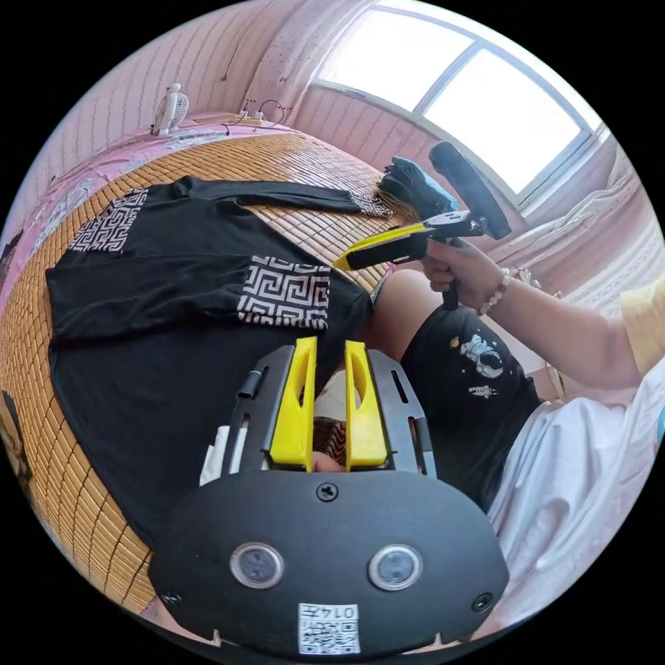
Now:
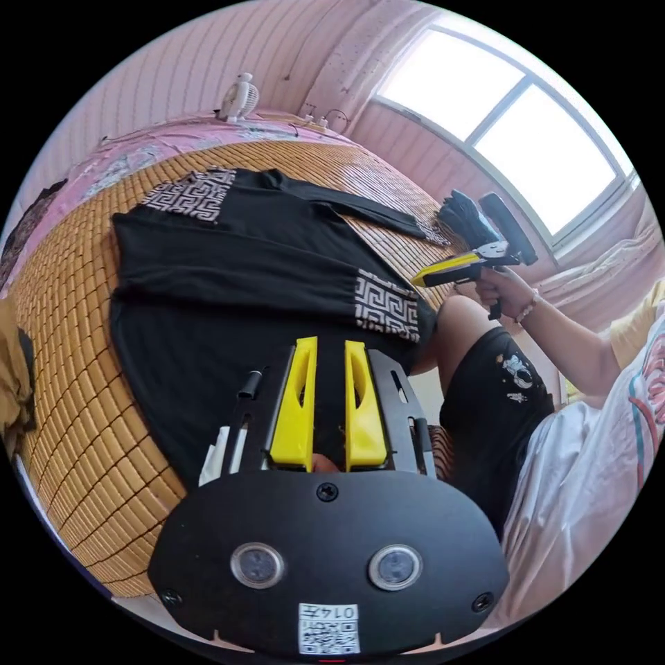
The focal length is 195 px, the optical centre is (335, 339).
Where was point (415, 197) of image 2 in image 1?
[356, 172]
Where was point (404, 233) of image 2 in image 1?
[333, 210]
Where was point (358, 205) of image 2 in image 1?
[276, 191]
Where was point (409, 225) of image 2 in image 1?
[340, 201]
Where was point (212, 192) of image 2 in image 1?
[124, 219]
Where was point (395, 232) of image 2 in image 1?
[321, 211]
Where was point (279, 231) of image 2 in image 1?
[177, 242]
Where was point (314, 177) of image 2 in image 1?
[232, 173]
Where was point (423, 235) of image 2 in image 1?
[358, 209]
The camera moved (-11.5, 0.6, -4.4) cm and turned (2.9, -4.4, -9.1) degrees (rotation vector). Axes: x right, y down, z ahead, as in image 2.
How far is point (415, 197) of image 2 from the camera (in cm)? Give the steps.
Same point in image 1: (356, 172)
Lens distortion: too large to triangulate
Depth ≈ 70.3 cm
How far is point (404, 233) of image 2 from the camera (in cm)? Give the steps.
Same point in image 1: (333, 210)
Lens distortion: too large to triangulate
Depth ≈ 47.4 cm
